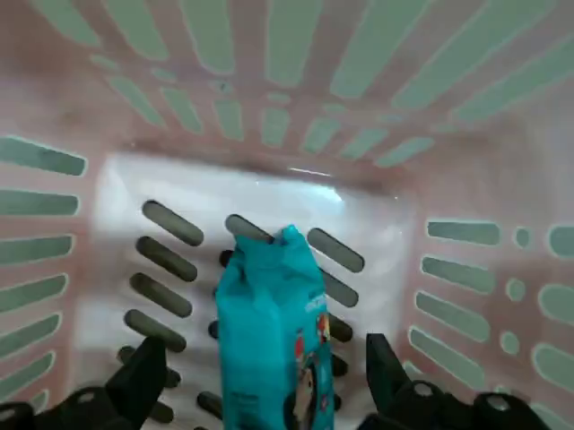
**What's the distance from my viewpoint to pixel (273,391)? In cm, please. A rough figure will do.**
13 centimetres

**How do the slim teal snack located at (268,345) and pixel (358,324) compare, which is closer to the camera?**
the slim teal snack located at (268,345)

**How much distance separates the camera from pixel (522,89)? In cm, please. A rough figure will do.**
7 centimetres

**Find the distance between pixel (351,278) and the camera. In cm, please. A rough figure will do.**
18 centimetres

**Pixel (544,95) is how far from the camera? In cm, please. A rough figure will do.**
7 centimetres

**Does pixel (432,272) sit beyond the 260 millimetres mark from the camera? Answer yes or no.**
no

